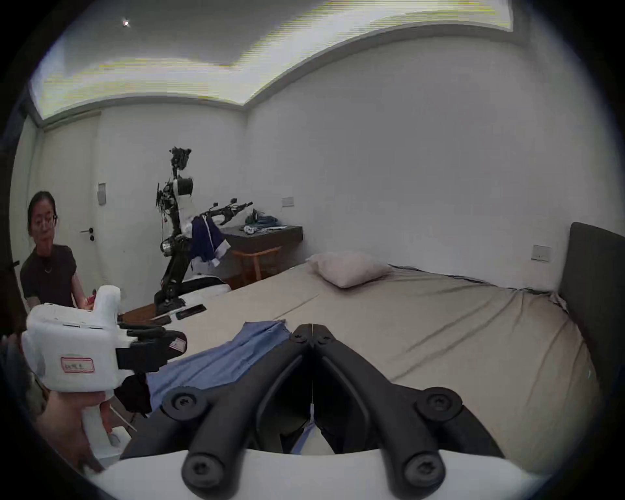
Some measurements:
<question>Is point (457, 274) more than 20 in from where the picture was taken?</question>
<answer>Yes</answer>
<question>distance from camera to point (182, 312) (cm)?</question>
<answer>76.6 cm, roughly.</answer>
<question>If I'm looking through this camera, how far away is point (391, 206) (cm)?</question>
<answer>The depth is 122.0 cm.</answer>
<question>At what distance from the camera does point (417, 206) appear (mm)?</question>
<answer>Estimated at 1095 mm.</answer>
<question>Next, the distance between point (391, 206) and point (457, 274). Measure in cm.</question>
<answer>Looks like 67.0 cm.</answer>
